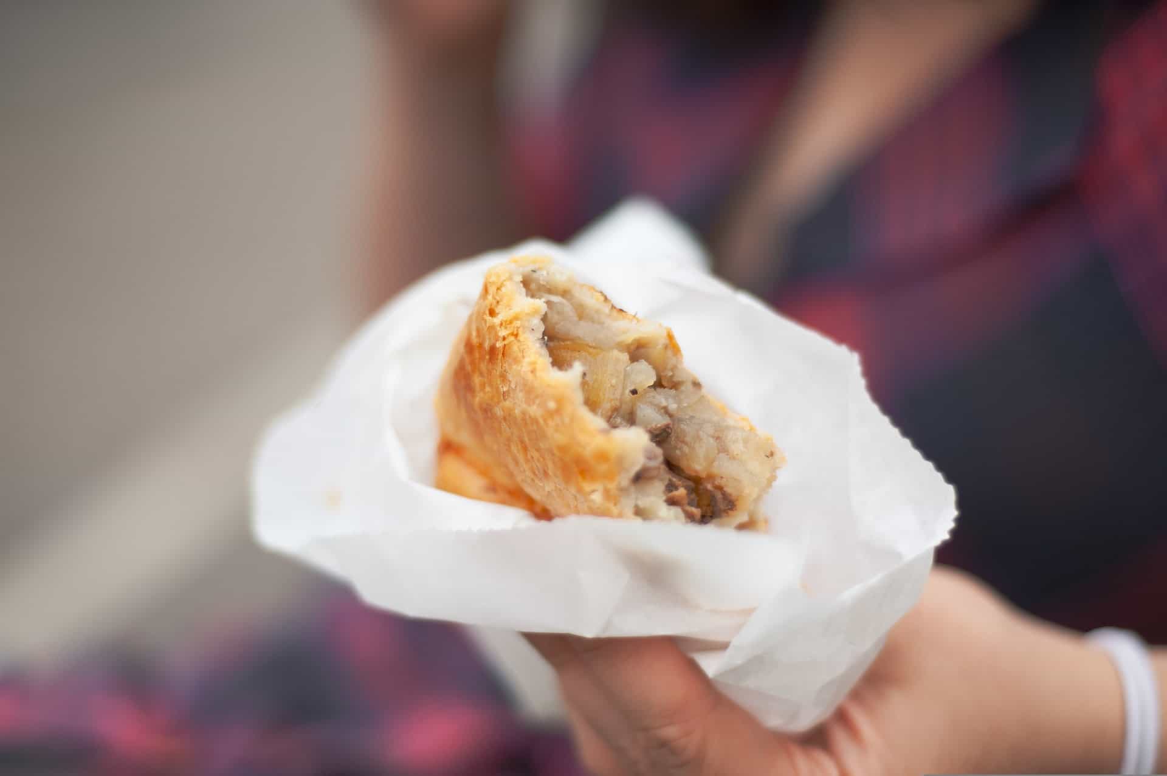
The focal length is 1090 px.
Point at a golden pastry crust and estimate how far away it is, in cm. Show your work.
Pixel: (589, 411)
Edges: (454, 346), (762, 493)
Span in the image = √((762 − 454)² + (493 − 346)²) = 341 px
Actual span ≈ 7.3 cm
Depth = focal length × actual span / span in the image = 1090 × 7.3 / 341 = 23.3 cm
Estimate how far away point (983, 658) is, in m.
0.267
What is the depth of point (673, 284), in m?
0.268
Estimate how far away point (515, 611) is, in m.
0.241
